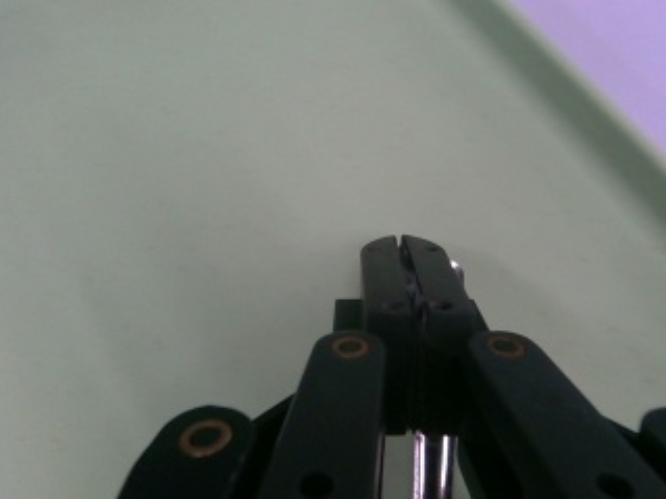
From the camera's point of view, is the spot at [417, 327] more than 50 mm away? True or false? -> true
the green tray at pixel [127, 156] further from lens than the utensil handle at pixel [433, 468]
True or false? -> true
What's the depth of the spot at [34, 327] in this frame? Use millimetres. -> 131 mm, roughly.
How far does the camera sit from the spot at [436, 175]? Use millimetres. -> Depth: 121 mm.
